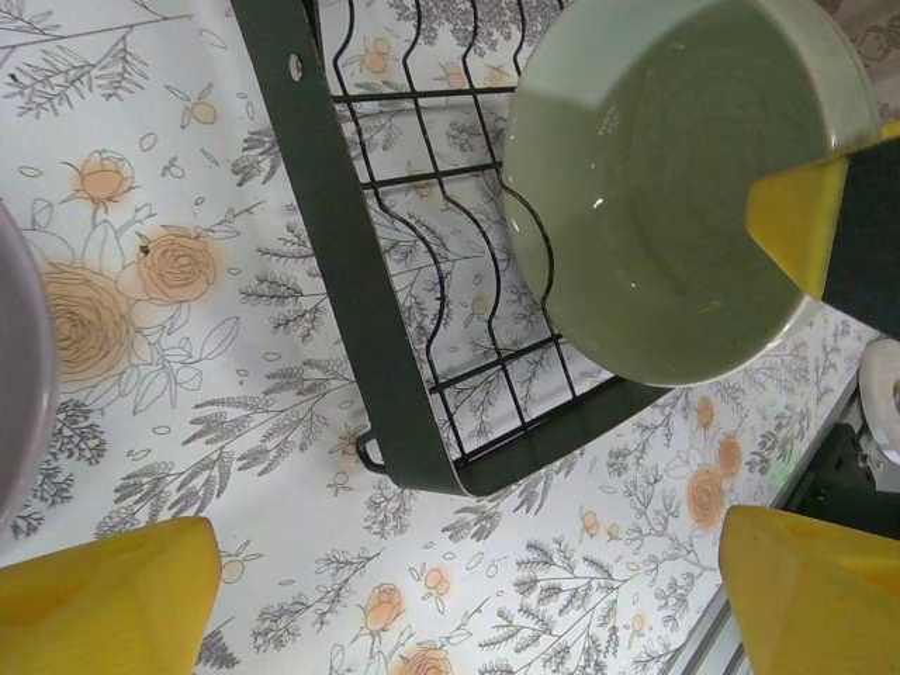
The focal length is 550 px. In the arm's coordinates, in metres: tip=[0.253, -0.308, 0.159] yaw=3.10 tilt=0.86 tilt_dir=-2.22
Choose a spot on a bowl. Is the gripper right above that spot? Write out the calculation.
Bowl: at (654, 106)
Where the gripper would land: (261, 496)
Offset right in the image ≈ 0.127 m
Offset up in the image ≈ 0.157 m
Image right, in the arm's axes = (cos(yaw), sin(yaw)) = (cos(3.10), sin(3.10)) = (-0.999, 0.042)
Image up, in the arm's axes = (-sin(yaw), cos(yaw)) = (-0.042, -0.999)
Move = offset right × image right + offset up × image up = 0.127 × (-0.999, 0.042) + 0.157 × (-0.042, -0.999) = (-0.133, -0.152) m
New position = tip + move = (0.253, -0.308) + (-0.133, -0.152) = (0.120, -0.460) m
Distance to move = √((-0.133)² + (-0.152)²) = 0.202 m
Lined up (within 0.02 m)? 0.202 ≥ 0.02, so no
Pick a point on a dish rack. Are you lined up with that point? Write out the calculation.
Dish rack: at (416, 442)
Where the gripper would land: (261, 496)
Offset right in the image ≈ 0.037 m
Offset up in the image ≈ 0.020 m
Image right, in the arm's axes = (cos(yaw), sin(yaw)) = (cos(3.10), sin(3.10)) = (-0.999, 0.042)
Image up, in the arm's axes = (-sin(yaw), cos(yaw)) = (-0.042, -0.999)
Move = offset right × image right + offset up × image up = 0.037 × (-0.999, 0.042) + 0.020 × (-0.042, -0.999) = (-0.038, -0.018) m
New position = tip + move = (0.253, -0.308) + (-0.038, -0.018) = (0.215, -0.326) m
Distance to move = √((-0.038)² + (-0.018)²) = 0.042 m
Lined up (within 0.02 m)? 0.042 ≥ 0.02, so no
